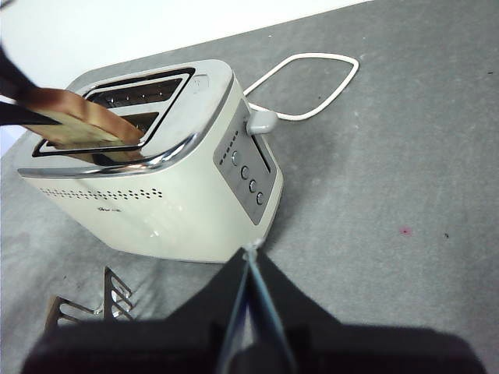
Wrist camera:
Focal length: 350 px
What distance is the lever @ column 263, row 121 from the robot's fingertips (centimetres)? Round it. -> The lever @ column 263, row 121 is 22 centimetres away.
